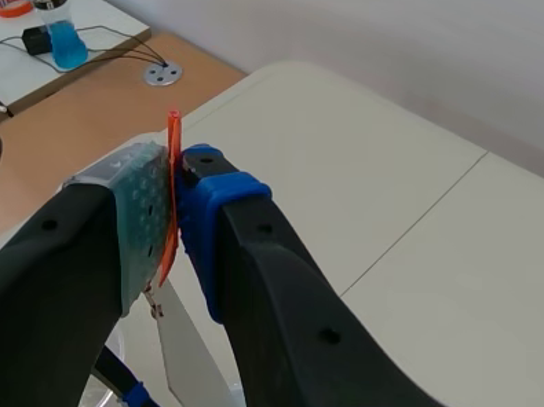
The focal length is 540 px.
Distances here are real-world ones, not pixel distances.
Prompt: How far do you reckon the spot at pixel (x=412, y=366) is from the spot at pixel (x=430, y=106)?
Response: Roughly 42.8 cm.

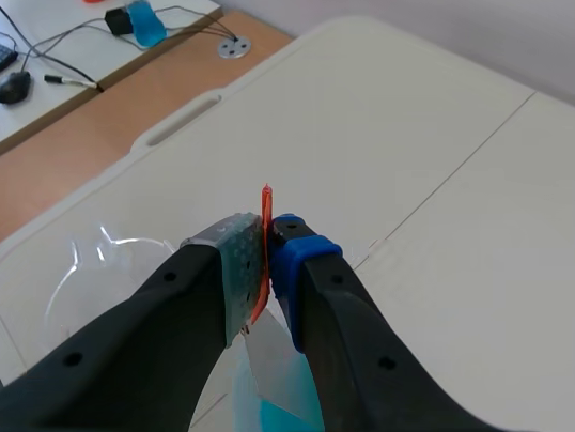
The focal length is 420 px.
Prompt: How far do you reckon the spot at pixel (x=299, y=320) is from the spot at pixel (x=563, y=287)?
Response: Roughly 29.7 cm.

